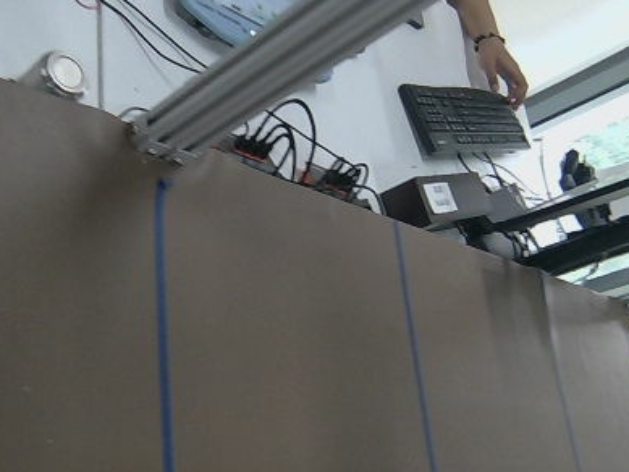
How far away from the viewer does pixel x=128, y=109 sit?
86.4 centimeters
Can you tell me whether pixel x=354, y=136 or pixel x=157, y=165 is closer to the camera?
pixel x=157, y=165
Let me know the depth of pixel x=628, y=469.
133.1 centimeters
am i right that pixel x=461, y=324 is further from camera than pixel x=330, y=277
yes
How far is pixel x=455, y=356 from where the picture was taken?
102.4 centimeters
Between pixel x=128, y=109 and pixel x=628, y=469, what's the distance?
104.0 centimeters
